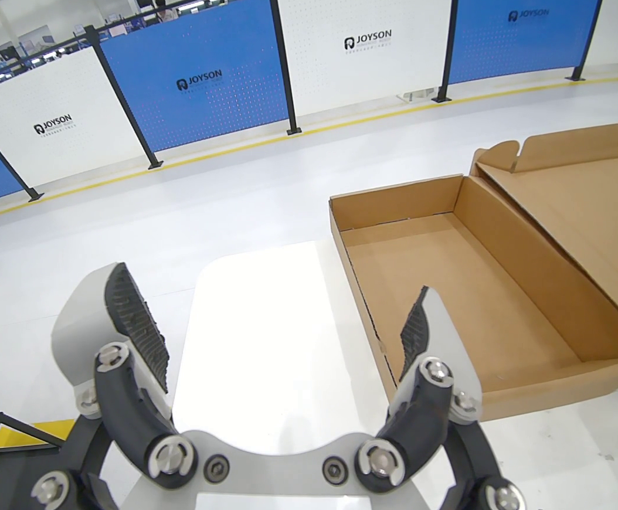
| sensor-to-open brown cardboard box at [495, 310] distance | 0.35 metres |
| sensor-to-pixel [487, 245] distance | 0.42 metres |
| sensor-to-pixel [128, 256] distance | 1.58 metres |
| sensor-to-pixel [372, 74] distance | 2.43 metres |
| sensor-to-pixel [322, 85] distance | 2.40 metres |
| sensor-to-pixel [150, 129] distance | 2.24 metres |
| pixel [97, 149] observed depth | 2.21 metres |
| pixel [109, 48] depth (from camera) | 1.84 metres |
